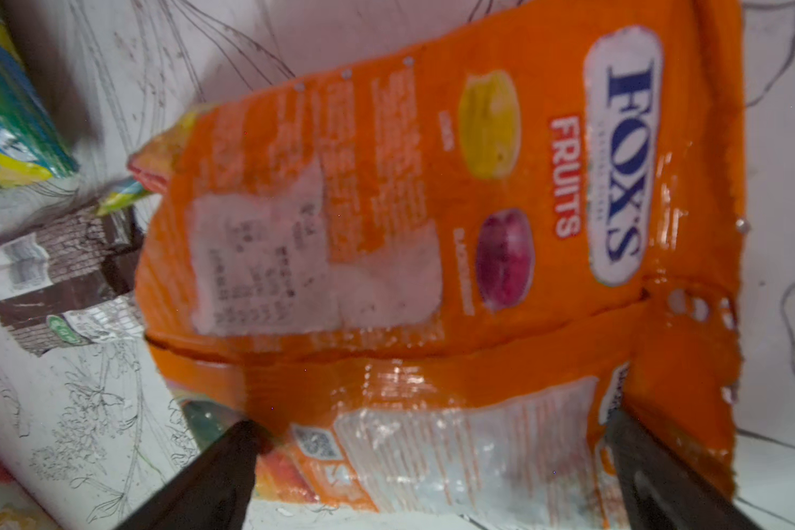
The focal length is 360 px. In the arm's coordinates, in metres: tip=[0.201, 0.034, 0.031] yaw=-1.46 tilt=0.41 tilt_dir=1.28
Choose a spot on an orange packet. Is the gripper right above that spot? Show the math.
Orange packet: at (429, 202)
Spot straight below the gripper: (427, 442)
Error right in the picture ≈ 0.004 m
Error up in the picture ≈ 0.062 m
Picture right, in the arm's axes = (cos(yaw), sin(yaw)) = (cos(-1.46), sin(-1.46)) = (0.111, -0.994)
Picture up, in the arm's axes = (-sin(yaw), cos(yaw)) = (0.994, 0.111)
Move = error right × picture right + error up × picture up = 0.004 × (0.111, -0.994) + 0.062 × (0.994, 0.111) = (0.062, 0.003) m
Goal = tip + move = (0.201, 0.034) + (0.062, 0.003) = (0.263, 0.037) m
Length of the move = √(0.062² + 0.003²) = 0.062 m
Lined up (within 0.02 m)? 0.062 ≥ 0.02, so no
